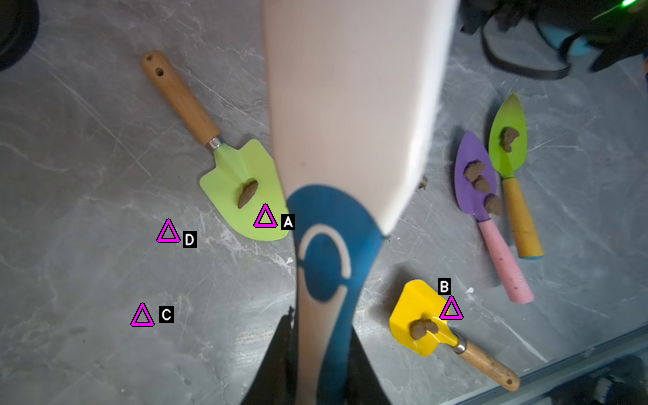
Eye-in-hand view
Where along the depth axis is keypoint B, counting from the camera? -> 0.296 m
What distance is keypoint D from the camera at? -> 0.220 m
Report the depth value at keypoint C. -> 0.212 m
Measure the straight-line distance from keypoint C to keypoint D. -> 0.075 m
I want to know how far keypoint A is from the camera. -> 0.238 m
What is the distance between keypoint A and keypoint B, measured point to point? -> 0.266 m
